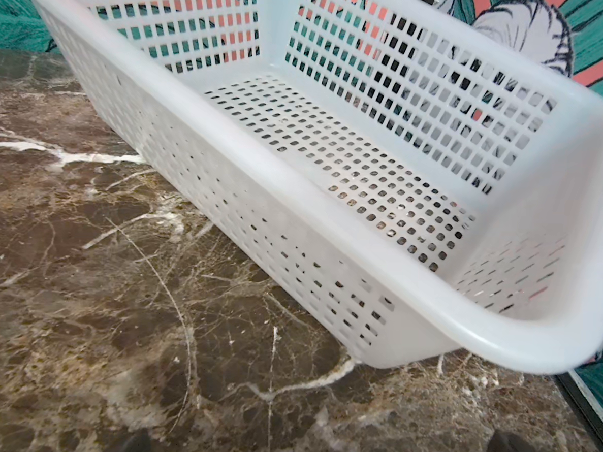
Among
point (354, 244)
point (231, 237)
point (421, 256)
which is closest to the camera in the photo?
point (354, 244)

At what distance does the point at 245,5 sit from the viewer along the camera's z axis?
1.112 feet

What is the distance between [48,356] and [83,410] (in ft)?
0.10

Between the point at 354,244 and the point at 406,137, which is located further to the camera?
the point at 406,137

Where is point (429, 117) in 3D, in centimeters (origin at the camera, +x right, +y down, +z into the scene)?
(11.1, -8.6, 29.8)

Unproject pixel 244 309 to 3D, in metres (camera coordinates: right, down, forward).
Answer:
(-0.032, 0.045, 0.196)

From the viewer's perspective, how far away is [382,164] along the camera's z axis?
318 mm

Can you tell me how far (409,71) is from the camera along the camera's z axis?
298mm

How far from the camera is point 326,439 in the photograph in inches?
6.22

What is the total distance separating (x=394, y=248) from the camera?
0.347ft

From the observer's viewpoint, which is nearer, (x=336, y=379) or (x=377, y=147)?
(x=336, y=379)

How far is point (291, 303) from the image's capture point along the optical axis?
203mm

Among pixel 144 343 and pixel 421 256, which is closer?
pixel 144 343

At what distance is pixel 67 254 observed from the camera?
0.20 metres

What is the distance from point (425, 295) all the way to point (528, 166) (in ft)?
0.72

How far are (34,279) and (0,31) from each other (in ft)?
0.94

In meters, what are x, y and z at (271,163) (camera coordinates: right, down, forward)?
(-0.010, -0.020, 0.122)

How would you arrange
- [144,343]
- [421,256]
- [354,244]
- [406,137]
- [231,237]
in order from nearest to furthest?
[354,244], [144,343], [231,237], [421,256], [406,137]

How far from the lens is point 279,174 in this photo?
0.394ft

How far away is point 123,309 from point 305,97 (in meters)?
0.27

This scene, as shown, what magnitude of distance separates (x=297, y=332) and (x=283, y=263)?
1.74 inches

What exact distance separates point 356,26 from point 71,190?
0.26 meters

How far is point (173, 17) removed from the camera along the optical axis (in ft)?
0.94
